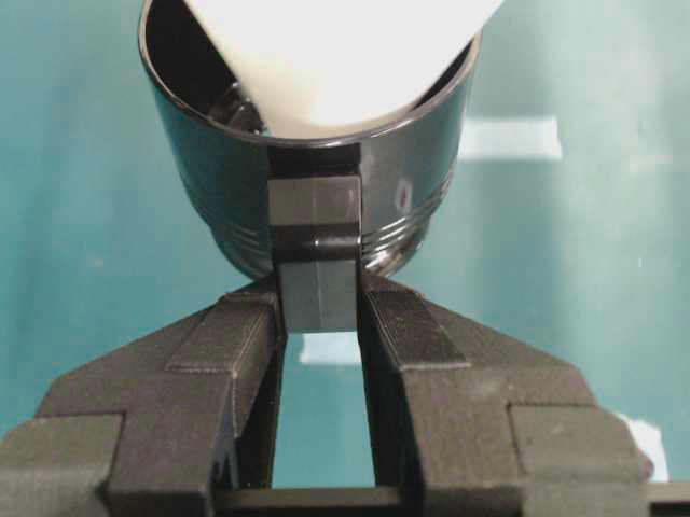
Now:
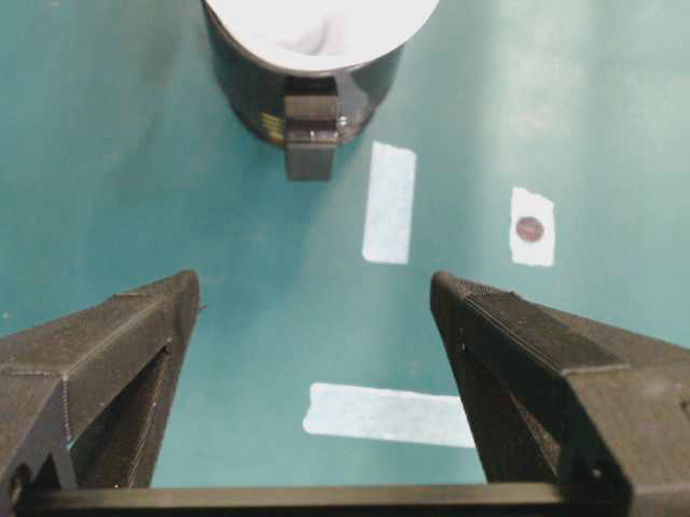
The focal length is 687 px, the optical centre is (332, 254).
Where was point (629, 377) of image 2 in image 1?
on the gripper
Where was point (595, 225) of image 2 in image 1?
out of view
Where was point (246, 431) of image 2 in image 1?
out of view
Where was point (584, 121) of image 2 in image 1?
[676, 315]
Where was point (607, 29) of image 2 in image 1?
[686, 201]
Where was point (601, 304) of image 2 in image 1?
out of view
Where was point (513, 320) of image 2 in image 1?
on the gripper
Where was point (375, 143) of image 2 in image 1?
hidden
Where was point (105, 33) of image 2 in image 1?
[141, 280]
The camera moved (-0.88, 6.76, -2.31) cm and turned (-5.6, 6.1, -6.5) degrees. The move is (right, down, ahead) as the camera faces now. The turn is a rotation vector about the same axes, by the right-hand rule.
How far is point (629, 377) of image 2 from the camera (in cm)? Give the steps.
Match in image 1: it moves with the camera, so can't triangulate
Estimated depth ≈ 8.4 cm
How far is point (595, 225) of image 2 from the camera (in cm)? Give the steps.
Match in image 1: out of view, so can't triangulate
Estimated depth ≈ 28.2 cm
